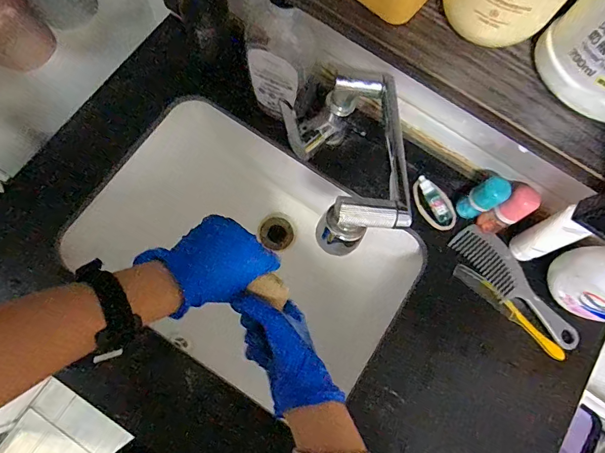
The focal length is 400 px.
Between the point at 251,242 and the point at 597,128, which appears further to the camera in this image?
the point at 251,242

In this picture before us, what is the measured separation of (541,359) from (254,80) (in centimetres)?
53.8

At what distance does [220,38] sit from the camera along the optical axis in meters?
0.502

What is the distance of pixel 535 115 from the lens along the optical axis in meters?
0.273

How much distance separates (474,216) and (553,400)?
26.2cm

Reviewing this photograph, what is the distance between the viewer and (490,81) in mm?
277

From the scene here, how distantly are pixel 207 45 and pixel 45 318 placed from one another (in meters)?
0.379

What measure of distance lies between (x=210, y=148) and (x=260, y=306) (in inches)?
13.57

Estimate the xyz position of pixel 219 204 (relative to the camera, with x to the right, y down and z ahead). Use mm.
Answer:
(-143, -38, 690)

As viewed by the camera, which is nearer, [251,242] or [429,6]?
[429,6]

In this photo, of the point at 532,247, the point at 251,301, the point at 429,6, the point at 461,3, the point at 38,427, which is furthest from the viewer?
the point at 38,427

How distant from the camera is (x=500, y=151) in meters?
0.514

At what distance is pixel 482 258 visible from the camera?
553mm

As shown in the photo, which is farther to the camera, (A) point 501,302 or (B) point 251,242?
(A) point 501,302

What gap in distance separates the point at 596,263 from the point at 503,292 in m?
0.113

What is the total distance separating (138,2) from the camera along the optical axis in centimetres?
62.0

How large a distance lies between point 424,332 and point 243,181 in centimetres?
37.7

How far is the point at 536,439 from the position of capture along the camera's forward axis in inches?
20.31

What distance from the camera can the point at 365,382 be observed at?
0.528 m

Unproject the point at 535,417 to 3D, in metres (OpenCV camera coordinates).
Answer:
(0.307, 0.252, 0.525)

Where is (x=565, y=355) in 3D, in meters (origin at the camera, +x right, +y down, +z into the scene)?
(0.351, 0.172, 0.531)

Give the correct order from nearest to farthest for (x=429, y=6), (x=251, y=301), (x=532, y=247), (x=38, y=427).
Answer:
(x=429, y=6)
(x=251, y=301)
(x=532, y=247)
(x=38, y=427)

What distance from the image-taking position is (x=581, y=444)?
1009 millimetres
